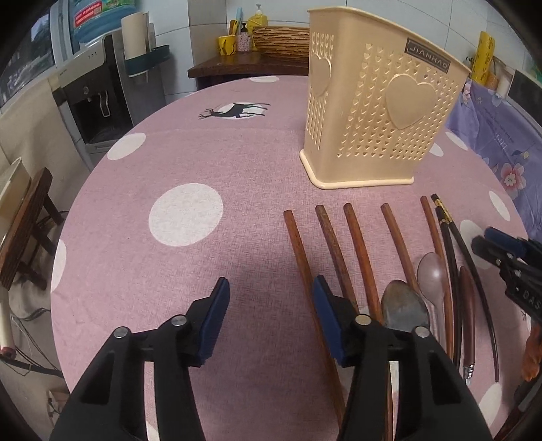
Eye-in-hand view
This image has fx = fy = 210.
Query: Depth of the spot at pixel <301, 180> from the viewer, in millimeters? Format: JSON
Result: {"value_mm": 193}
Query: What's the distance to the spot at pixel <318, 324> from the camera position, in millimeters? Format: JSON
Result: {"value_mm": 121}
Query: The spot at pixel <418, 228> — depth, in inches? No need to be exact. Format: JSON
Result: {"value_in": 6}
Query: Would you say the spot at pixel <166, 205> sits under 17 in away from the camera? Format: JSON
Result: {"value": true}
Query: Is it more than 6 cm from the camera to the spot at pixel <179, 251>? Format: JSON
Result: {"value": true}
